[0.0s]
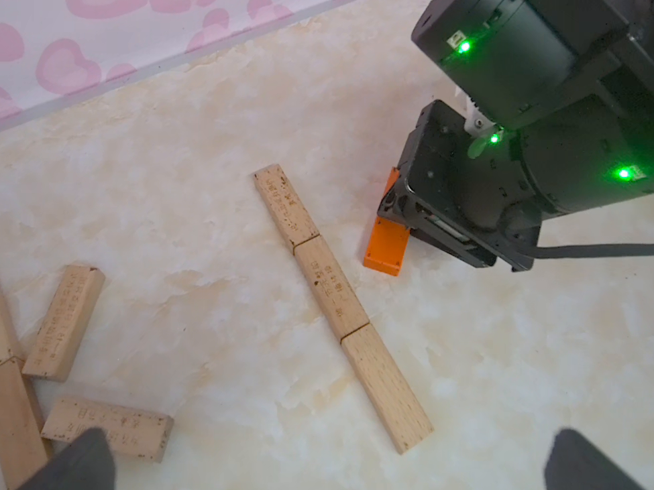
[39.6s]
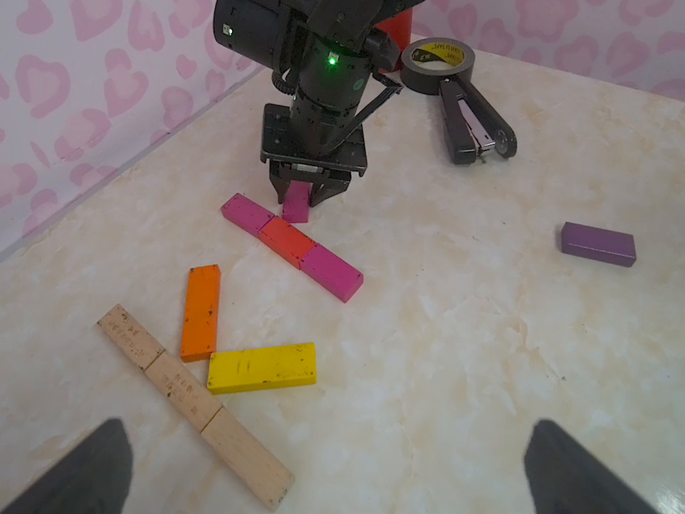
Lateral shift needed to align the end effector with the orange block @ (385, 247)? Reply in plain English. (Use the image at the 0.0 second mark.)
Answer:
Approximately 4.1 centimetres to the right.
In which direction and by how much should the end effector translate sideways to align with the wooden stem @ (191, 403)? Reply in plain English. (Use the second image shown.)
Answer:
Close to 10.9 centimetres to the left.
